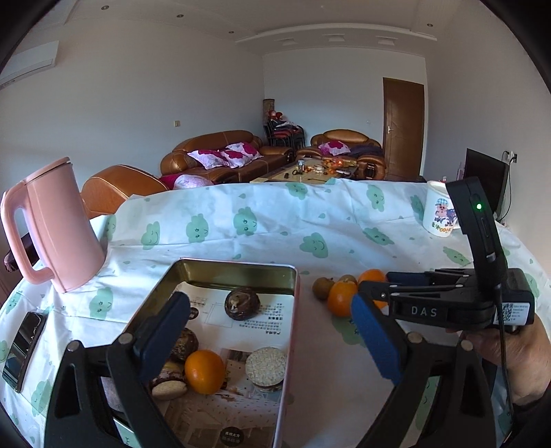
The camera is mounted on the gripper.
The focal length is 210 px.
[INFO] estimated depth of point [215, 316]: 22 cm.
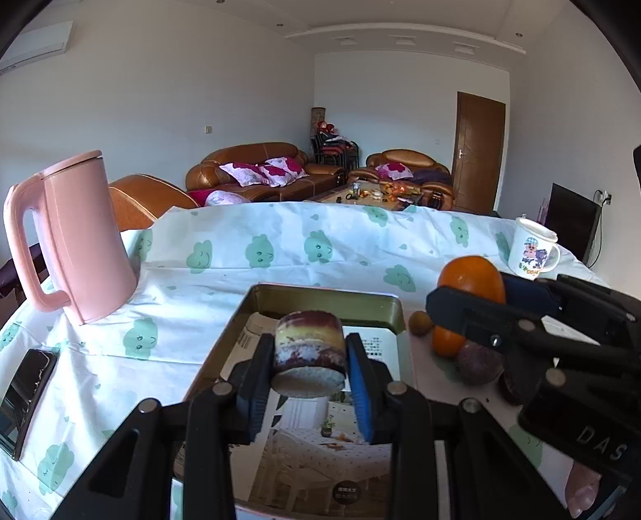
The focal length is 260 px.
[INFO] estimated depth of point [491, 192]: 364 cm.
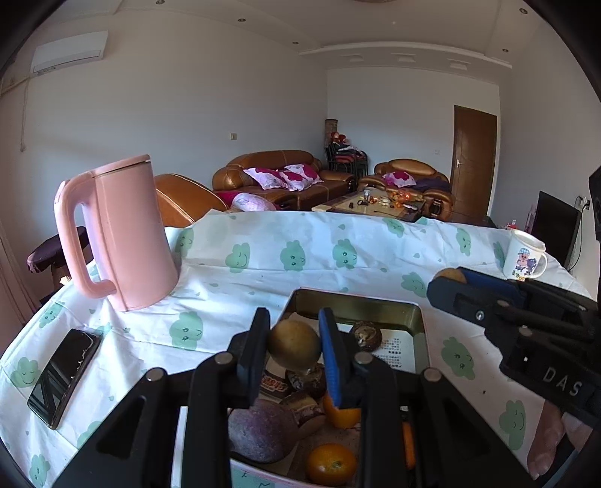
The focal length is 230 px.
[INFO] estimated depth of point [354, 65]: 330 cm.
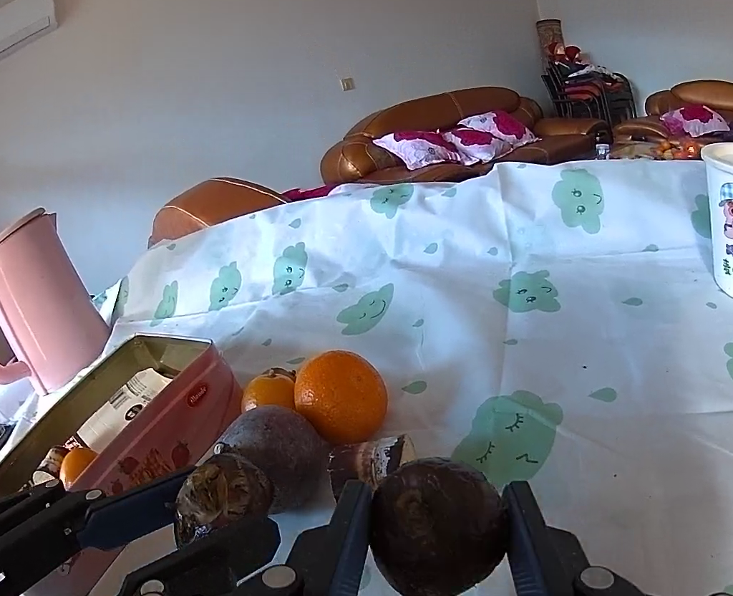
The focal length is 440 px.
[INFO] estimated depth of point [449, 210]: 38 cm.
